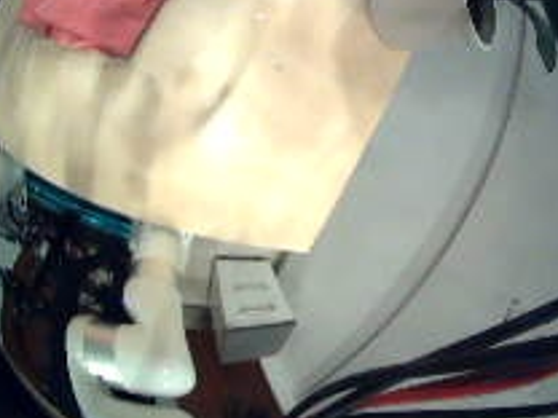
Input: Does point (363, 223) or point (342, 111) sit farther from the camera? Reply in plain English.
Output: Point (363, 223), I'd say.
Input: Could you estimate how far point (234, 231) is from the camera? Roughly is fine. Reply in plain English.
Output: It's roughly 433mm from the lens.
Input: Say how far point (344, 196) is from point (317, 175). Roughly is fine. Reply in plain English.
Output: Roughly 678mm in a straight line.
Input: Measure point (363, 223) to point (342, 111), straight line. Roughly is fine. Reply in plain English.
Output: Estimated: 680mm.
